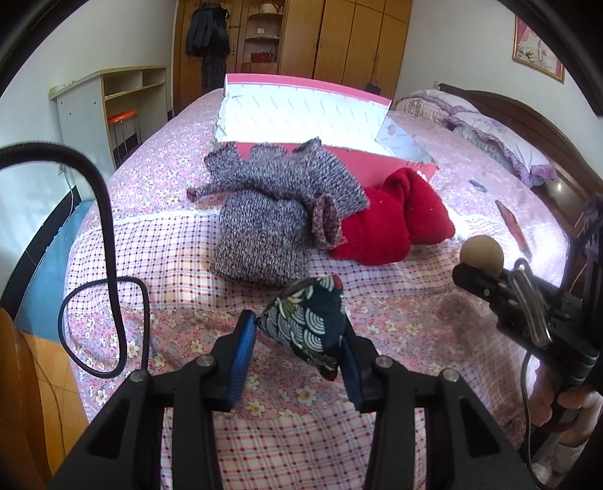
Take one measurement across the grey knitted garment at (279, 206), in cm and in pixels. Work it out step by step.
Physical size ≈ 11.0 cm
Opposite edges: (220, 226), (358, 182)
Size in pixels = √((358 - 220)² + (226 - 182)²) = 145 px
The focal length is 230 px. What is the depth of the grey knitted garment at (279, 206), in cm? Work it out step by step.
Depth = focal length × physical size / size in pixels = 230 × 11.0 / 145 = 17.4 cm
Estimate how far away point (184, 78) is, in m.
2.165
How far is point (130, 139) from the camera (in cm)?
141.0
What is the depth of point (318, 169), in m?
0.161
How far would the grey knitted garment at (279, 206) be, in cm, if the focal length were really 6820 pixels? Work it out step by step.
Depth = focal length × physical size / size in pixels = 6820 × 11.0 / 145 = 517.4 cm
